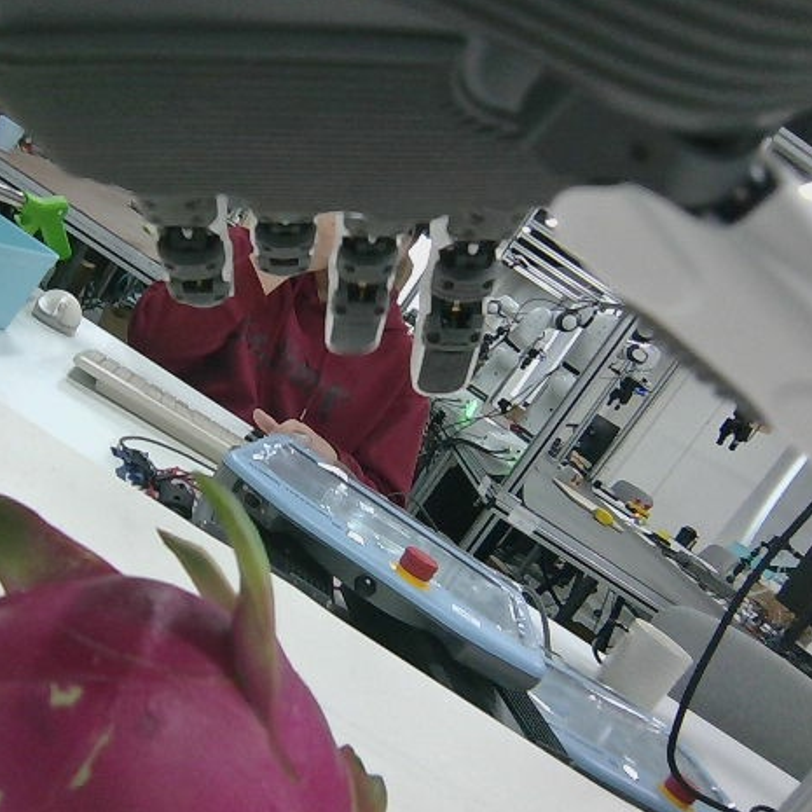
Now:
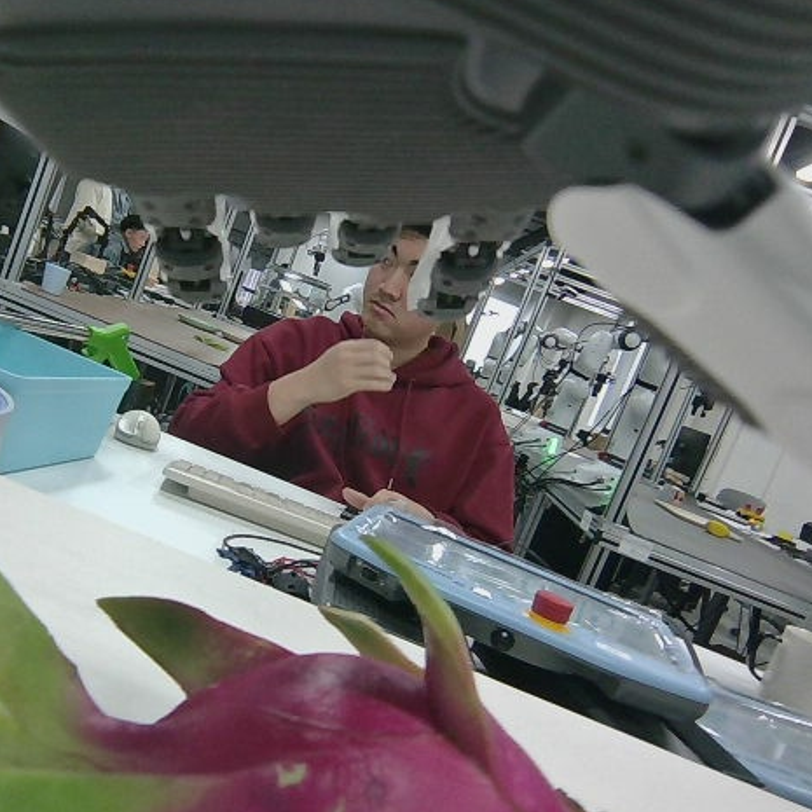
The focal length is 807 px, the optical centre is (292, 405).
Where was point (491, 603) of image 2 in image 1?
[362, 549]
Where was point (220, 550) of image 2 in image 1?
[115, 449]
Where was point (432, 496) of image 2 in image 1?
[340, 435]
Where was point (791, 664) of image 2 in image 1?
[631, 654]
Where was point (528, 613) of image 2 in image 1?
[395, 565]
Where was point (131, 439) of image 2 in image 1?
[50, 319]
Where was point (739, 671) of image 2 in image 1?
[585, 652]
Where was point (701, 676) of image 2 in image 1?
[544, 652]
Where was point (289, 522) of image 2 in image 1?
[191, 434]
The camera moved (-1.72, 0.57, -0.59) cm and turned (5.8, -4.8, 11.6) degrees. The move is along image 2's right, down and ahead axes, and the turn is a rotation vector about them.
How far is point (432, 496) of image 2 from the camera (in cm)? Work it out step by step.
Same point in image 1: (340, 435)
Lens distortion: small
With the camera's turn undone = (340, 435) rotated by (-5.8, 4.8, -11.6) degrees = (422, 500)
Disparity in x = 422 − 432 = -10 px
Pixels from centre = 422 − 292 = 130 px
Depth = (focal length × move right − pixels from centre × move ahead) / disparity = (807 × (-1.72) − 130 × (-0.59)) / (-10) = (-1388.04 − (-76.7)) / (-10) = -1311.34 / (-10) = 131.1 cm
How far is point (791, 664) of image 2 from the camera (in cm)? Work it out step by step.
Same point in image 1: (631, 654)
Lens distortion: small
With the camera's turn undone = (631, 654) rotated by (-5.8, 4.8, -11.6) degrees = (783, 672)
Disparity in x = 783 − 791 = -8 px, too small to triangulate
Depth ≈ 95.7 cm
